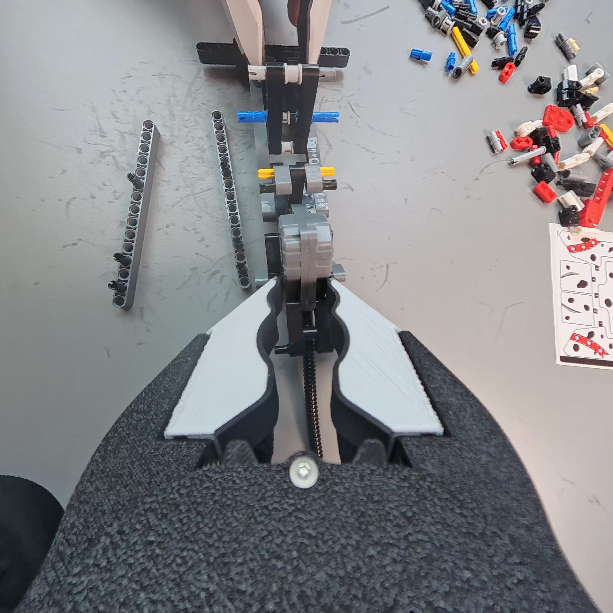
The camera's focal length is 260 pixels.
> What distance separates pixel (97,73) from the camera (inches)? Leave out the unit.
6.7
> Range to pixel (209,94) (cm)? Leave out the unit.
17.7
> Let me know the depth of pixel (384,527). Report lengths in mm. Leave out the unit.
44
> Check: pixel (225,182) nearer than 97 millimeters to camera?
no
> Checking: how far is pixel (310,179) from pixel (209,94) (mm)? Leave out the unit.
119
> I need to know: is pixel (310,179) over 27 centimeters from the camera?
no
